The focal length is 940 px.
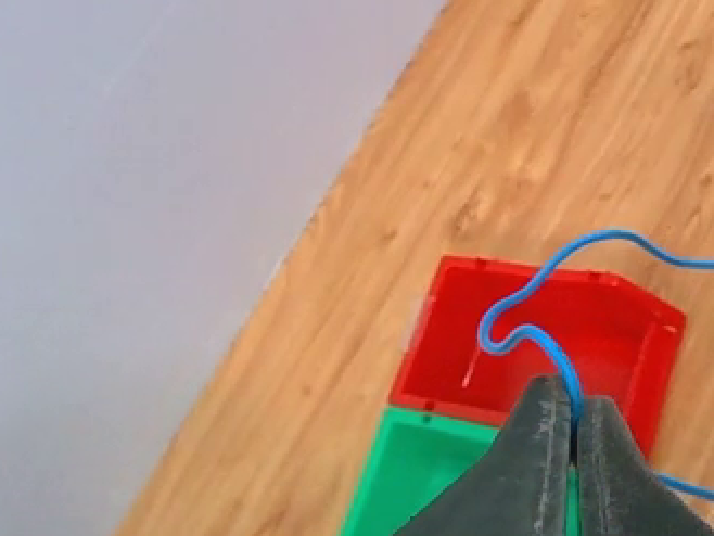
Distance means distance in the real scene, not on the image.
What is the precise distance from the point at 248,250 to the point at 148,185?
121 millimetres

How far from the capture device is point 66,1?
26.42 inches

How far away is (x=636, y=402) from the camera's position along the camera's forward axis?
0.612 metres

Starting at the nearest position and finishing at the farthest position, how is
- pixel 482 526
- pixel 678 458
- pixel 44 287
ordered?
pixel 482 526 → pixel 678 458 → pixel 44 287

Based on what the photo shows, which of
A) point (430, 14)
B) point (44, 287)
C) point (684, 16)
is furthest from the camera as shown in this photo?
point (430, 14)

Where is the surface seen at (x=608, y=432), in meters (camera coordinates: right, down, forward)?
(0.031, 0.021, 0.115)

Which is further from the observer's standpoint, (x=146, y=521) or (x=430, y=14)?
(x=430, y=14)

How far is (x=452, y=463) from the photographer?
2.291 feet

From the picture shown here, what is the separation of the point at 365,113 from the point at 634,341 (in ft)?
1.186

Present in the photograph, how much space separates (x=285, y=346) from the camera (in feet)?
2.744

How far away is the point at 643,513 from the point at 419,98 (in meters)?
0.829

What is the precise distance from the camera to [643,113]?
768 millimetres

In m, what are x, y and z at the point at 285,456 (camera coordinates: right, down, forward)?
(-0.054, 0.152, 0.784)

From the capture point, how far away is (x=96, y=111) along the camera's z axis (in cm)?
71.0

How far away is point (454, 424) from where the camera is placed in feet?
2.076

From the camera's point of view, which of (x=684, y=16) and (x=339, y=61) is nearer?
(x=684, y=16)

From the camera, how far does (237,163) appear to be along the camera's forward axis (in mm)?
812

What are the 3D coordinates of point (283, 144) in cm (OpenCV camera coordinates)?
(-5.9, -10.6, 84.2)

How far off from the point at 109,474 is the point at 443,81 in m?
0.446

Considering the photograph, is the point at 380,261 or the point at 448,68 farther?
the point at 448,68

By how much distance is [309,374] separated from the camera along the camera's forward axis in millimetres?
811

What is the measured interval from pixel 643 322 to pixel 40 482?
46.6 cm

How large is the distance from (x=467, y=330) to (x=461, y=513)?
639mm
